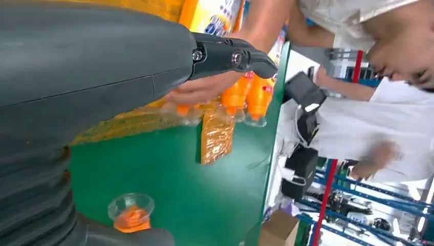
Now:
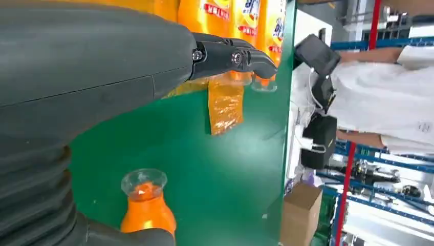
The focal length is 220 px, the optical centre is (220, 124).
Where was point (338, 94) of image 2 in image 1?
[321, 128]
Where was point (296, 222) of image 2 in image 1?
out of view
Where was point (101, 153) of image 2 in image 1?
[97, 180]
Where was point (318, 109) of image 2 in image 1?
[301, 142]
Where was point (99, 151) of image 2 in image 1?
[96, 178]
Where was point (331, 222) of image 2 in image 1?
out of view
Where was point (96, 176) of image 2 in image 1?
[90, 202]
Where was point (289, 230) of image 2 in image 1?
out of view
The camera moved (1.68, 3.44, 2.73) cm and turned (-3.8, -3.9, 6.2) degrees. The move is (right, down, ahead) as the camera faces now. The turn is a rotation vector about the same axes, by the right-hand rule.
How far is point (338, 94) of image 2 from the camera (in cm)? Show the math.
Same point in image 1: (321, 128)
Lens distortion: small
With the camera's turn undone = (321, 128) rotated by (3.8, 3.9, -6.2) degrees = (339, 101)
Shift in y = 101 - 94 = 7 px, too small to triangulate
Estimated depth: about 107.3 cm
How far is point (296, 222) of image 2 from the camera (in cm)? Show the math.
Same point in image 1: out of view, so can't triangulate
Estimated depth: about 84.2 cm
